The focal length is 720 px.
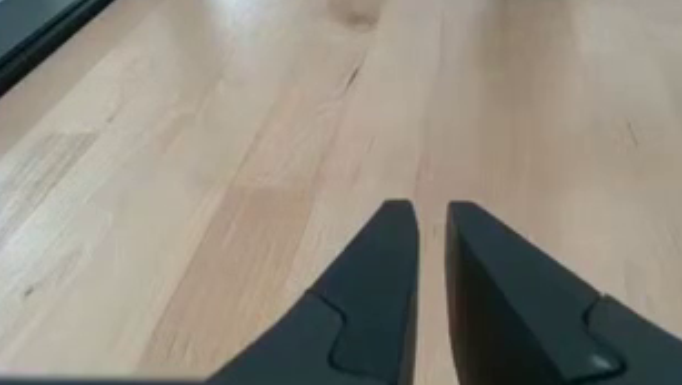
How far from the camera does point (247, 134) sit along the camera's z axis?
428 mm

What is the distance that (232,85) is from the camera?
47.9cm

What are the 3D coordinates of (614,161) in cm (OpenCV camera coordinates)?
(14.4, -1.7, 37.7)

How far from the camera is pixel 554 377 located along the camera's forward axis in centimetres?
6.5

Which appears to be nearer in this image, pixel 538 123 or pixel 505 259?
pixel 505 259

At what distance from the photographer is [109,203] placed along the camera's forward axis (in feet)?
1.25

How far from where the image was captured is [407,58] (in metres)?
0.49

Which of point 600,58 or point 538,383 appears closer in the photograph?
point 538,383

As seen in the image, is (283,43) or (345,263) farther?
(283,43)

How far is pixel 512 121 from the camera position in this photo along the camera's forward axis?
0.42 metres

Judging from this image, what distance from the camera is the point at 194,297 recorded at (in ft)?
1.05

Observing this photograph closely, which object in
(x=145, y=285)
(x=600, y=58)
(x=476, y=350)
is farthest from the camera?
(x=600, y=58)

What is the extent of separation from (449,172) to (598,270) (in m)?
0.09

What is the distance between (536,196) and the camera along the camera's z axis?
0.36 meters

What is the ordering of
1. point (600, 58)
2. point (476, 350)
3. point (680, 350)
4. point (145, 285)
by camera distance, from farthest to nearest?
point (600, 58) > point (145, 285) > point (476, 350) > point (680, 350)

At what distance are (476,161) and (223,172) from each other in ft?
0.45

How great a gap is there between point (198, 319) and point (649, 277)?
0.631 ft

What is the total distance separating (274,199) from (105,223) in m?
0.09

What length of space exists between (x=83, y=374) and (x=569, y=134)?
273 millimetres

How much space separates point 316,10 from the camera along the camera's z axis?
0.58 m

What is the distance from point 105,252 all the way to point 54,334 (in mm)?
51

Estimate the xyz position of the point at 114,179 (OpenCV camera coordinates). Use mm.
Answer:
(-124, -8, 399)

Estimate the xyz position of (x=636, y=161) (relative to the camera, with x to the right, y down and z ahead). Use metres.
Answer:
(0.156, -0.016, 0.376)
